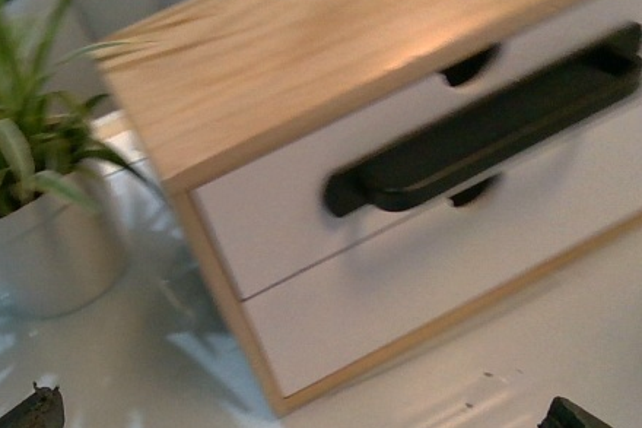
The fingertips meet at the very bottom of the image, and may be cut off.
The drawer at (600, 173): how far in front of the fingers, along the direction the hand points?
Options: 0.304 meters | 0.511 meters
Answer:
0.304 meters
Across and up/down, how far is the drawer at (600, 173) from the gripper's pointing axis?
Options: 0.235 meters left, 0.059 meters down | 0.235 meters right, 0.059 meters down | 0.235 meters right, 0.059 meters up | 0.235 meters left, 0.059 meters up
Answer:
0.235 meters right, 0.059 meters down
